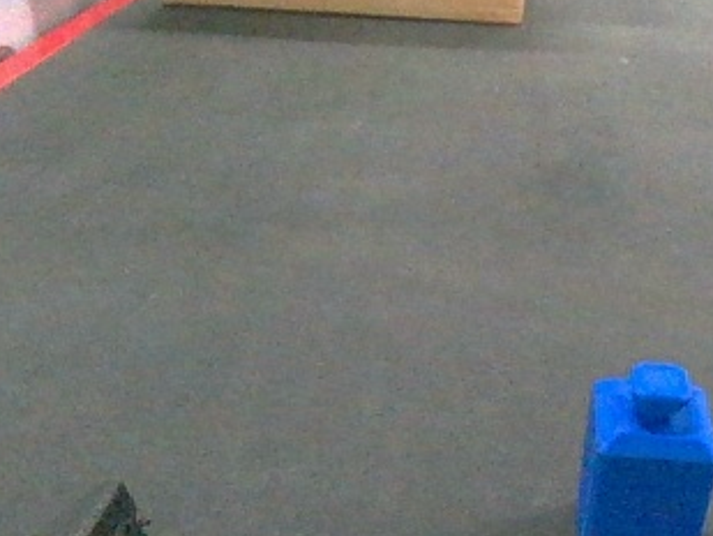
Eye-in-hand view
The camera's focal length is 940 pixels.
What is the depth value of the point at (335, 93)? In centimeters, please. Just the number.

92.5

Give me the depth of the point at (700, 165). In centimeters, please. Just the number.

75.7

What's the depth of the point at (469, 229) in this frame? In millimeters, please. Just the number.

650

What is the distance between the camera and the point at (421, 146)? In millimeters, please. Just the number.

796

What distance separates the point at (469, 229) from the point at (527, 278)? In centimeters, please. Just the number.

7.6

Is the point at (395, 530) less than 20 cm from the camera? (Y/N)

N.

